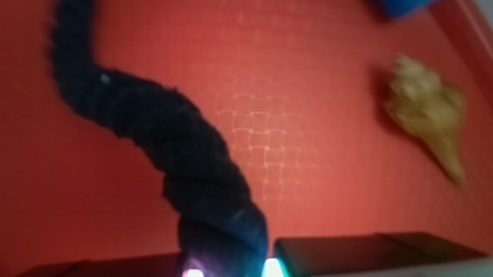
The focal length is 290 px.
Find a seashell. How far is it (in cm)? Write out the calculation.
Pixel: (428, 111)
Endpoints: (414, 136), (459, 92)
Apparent size = √((459 - 414)² + (136 - 92)²) = 63 px
Actual size ≈ 2.7 cm
Distance = focal length × actual size / apparent size = 290 × 2.7 / 63 = 12.4 cm
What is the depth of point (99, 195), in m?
0.130
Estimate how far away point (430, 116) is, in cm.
12.1
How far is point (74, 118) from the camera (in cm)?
12.5
